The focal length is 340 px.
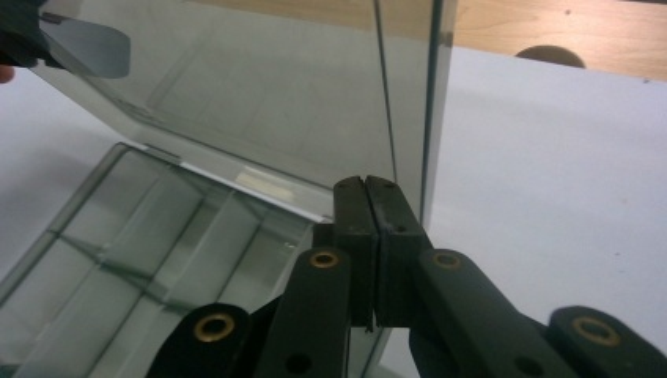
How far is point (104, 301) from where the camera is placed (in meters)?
0.19

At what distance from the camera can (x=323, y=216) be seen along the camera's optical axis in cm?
21.0

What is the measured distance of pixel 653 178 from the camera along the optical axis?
7.32 inches

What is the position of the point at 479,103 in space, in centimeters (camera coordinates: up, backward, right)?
(5.7, -22.9, 9.8)

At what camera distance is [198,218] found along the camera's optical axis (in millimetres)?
228

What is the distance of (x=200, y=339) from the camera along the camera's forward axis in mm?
54

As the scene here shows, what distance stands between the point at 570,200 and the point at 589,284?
46mm

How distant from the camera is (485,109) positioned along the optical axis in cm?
22.6

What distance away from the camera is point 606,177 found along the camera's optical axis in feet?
0.63

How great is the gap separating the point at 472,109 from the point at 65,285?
286mm

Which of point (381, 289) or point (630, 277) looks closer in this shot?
point (381, 289)

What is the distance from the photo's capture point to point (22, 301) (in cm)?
19.6

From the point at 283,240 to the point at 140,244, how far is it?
8.6 cm

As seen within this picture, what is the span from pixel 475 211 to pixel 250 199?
138mm

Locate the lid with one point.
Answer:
(260, 101)

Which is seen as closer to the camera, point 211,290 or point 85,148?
point 211,290

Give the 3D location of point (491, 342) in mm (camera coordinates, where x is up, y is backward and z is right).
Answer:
(-24, -52, 24)

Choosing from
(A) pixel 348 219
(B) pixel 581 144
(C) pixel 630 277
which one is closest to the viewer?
(A) pixel 348 219
